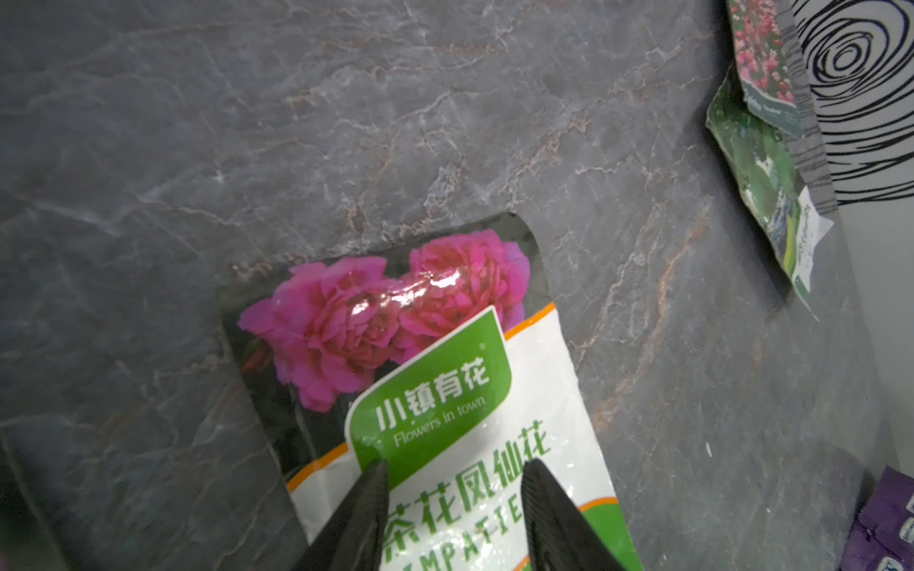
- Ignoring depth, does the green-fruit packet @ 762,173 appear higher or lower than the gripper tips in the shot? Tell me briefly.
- In the shot, the green-fruit packet @ 762,173 appears higher than the gripper tips.
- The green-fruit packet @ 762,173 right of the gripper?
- yes
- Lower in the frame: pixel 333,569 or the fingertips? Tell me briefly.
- Pixel 333,569 is lower in the frame.
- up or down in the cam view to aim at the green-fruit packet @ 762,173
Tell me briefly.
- Up.
